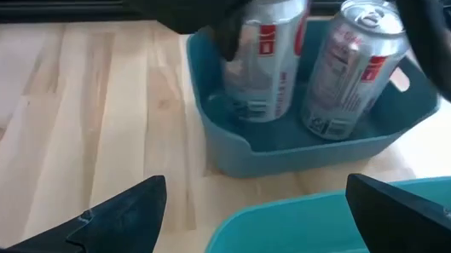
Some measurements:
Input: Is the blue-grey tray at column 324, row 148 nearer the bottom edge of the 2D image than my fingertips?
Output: No.
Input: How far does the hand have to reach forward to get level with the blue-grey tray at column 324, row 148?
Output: Still 11.5 cm.
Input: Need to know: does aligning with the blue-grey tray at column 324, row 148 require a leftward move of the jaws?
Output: No.
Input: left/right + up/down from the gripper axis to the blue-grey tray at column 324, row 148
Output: Go 6.0 cm right and 2.7 cm down.
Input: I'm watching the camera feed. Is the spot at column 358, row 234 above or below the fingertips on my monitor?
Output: In the image, the spot at column 358, row 234 is below the fingertips.
